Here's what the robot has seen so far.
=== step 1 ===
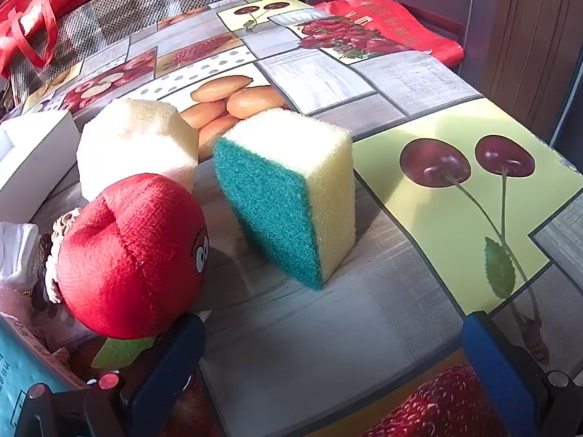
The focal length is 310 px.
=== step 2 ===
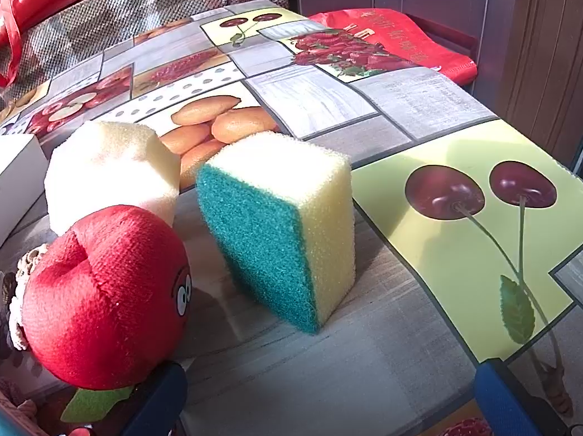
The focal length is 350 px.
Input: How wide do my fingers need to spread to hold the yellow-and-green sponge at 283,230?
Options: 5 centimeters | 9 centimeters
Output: 5 centimeters
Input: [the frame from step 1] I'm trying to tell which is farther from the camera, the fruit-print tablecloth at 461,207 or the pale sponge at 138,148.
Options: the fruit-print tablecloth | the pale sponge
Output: the fruit-print tablecloth
